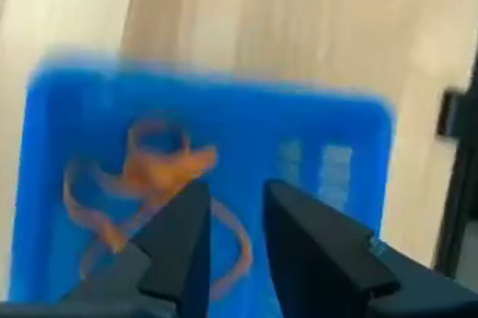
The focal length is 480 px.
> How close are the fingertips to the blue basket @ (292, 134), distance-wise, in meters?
0.08 m
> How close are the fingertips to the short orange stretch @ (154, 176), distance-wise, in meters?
0.07 m
